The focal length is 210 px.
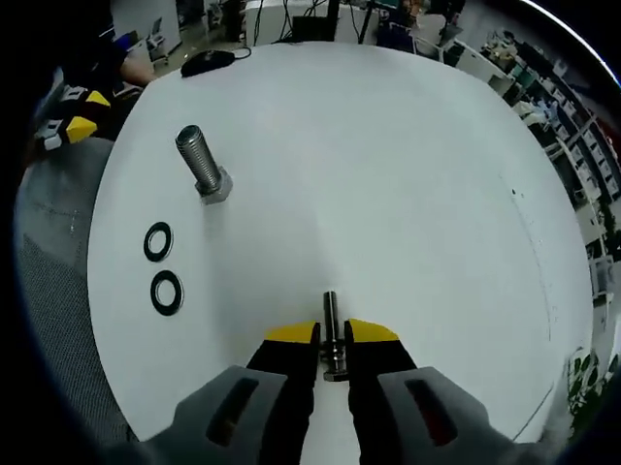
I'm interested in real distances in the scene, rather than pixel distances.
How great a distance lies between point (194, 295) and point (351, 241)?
12.6 centimetres

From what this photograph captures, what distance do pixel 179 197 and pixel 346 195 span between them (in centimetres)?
15.1

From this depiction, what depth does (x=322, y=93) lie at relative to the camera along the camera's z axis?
8.87 inches

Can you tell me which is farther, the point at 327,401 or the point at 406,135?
the point at 406,135

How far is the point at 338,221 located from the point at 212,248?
0.10m

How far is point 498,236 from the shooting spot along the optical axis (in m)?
0.17

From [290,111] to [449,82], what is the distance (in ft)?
1.46

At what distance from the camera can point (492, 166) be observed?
220 mm

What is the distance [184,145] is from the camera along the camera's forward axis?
0.317 feet

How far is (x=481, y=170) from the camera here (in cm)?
21.0

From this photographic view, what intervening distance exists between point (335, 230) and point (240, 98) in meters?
0.22

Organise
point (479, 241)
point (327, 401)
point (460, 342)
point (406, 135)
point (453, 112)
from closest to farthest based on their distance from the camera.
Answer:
point (327, 401)
point (460, 342)
point (479, 241)
point (406, 135)
point (453, 112)

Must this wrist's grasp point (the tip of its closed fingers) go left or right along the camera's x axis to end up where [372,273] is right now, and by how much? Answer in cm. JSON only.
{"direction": "right", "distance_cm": 2.5}

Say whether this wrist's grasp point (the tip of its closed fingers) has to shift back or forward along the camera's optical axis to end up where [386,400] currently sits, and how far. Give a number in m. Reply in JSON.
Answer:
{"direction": "back", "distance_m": 0.085}

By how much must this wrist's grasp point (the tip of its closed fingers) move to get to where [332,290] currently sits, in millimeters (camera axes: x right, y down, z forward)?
(-5, -15, 10)

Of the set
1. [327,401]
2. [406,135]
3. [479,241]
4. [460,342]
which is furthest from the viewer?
[406,135]

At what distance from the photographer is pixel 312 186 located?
16.7 cm

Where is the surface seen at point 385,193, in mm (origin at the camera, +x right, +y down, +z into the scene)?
(55, -34, 172)

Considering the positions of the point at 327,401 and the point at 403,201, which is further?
the point at 403,201

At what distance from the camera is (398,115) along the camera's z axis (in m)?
0.22

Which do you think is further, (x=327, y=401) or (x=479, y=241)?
(x=479, y=241)

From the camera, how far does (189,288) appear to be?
12.6 cm

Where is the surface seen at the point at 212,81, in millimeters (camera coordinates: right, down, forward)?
(-180, -244, 230)

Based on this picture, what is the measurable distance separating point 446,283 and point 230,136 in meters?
0.25

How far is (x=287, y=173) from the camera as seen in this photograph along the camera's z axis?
16.9 centimetres

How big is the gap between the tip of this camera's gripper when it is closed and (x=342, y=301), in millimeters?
10

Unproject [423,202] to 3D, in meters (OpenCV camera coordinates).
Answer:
(0.093, -0.027, 0.173)
